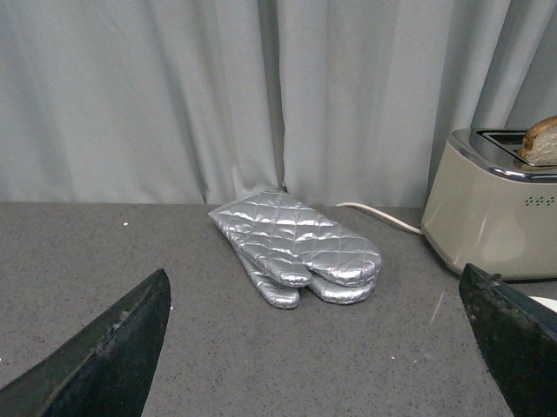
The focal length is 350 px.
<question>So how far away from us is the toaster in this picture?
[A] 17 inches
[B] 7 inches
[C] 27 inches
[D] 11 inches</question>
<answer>[A] 17 inches</answer>
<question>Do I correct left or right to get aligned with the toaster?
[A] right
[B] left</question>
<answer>[A] right</answer>
